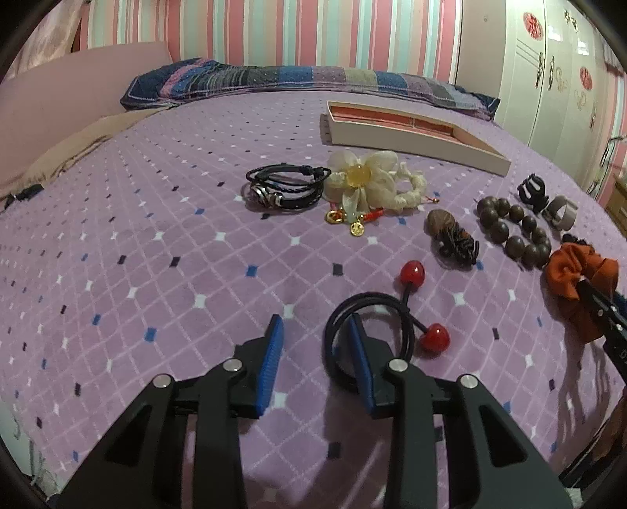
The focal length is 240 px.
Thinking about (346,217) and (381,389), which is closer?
(381,389)

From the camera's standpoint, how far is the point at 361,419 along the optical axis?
0.091 m

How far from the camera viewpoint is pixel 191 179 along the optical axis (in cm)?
22.3

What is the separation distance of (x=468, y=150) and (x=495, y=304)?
11.47 inches

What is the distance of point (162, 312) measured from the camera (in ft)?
0.386

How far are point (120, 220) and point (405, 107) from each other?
927 millimetres

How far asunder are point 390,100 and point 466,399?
1153 mm

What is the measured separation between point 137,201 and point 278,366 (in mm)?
213

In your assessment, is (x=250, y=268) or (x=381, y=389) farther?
(x=250, y=268)

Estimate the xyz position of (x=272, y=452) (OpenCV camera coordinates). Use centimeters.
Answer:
(-1.8, 8.6, 7.9)

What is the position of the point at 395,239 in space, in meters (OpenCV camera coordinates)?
(0.057, -0.013, 0.163)

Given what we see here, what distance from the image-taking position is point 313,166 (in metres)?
0.247

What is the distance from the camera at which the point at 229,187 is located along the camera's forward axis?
206 millimetres

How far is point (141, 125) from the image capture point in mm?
570

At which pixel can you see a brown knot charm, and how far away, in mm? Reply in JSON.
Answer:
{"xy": [451, 235], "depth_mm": 144}

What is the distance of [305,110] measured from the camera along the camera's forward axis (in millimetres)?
518

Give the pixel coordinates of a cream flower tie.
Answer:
[368, 184]

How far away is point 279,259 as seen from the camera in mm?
149

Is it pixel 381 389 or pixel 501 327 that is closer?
pixel 381 389

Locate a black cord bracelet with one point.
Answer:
(286, 188)

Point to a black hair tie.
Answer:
(376, 298)
